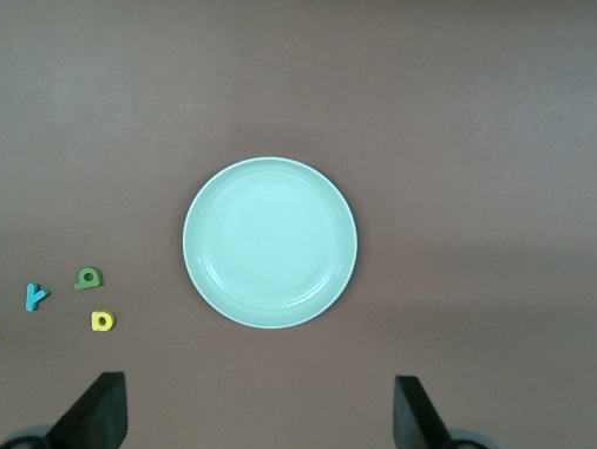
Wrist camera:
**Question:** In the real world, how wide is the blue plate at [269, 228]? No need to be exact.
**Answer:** The blue plate at [269, 228]: about 0.20 metres.

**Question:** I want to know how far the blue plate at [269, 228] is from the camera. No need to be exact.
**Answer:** Estimated at 0.54 metres.

